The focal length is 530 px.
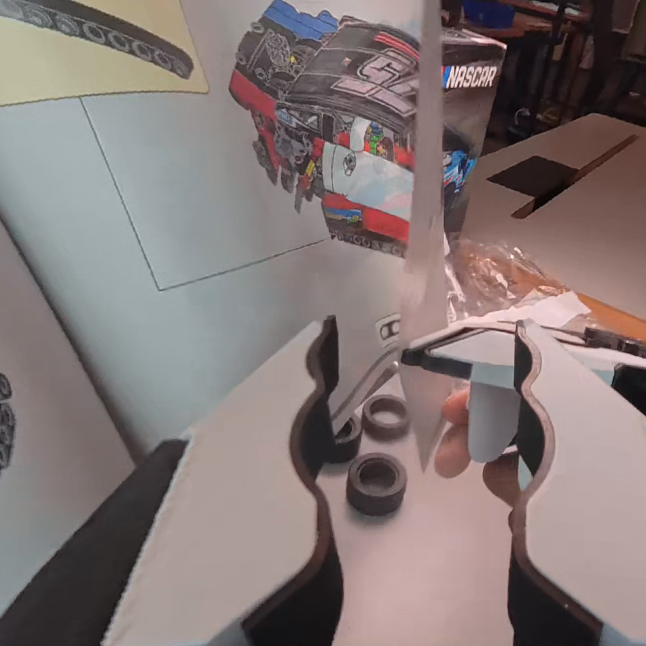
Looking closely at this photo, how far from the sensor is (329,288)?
0.620ft

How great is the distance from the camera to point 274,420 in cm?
10.0

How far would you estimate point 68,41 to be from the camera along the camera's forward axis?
0.154m

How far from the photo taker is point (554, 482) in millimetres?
76

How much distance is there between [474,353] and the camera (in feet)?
0.528

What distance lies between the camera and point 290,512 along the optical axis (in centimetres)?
7.9

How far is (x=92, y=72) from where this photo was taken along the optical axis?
15.6 centimetres

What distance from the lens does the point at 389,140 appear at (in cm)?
22.3
